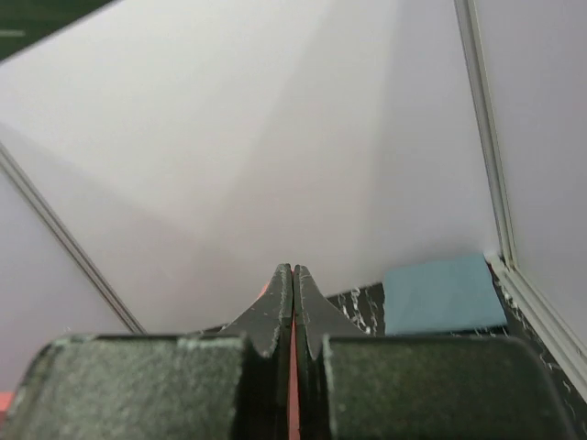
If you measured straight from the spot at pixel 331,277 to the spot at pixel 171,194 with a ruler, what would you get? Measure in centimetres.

about 52.4 centimetres

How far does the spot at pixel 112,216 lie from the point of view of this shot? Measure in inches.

about 41.3 inches

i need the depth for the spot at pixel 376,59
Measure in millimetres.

about 808 millimetres

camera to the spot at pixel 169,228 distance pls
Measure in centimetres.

about 105.4 centimetres

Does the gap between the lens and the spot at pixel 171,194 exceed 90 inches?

no

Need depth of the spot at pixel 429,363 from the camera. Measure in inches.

about 1.3 inches

